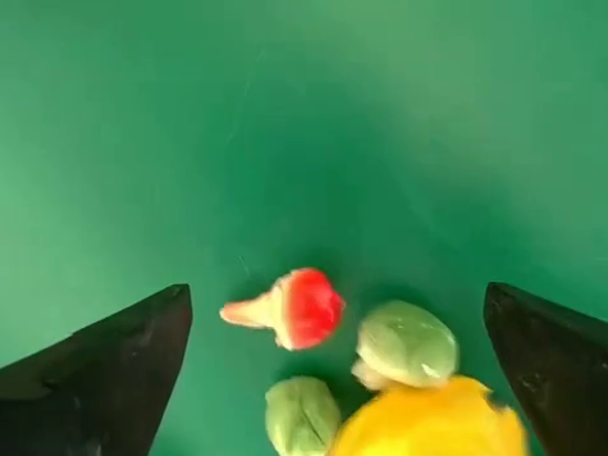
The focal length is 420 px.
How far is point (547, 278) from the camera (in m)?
0.130
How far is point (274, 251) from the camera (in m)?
0.143
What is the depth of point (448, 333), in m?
0.121
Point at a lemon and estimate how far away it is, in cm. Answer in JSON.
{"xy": [434, 423], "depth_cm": 10.5}
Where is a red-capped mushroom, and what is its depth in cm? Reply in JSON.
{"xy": [287, 308], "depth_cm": 12.6}
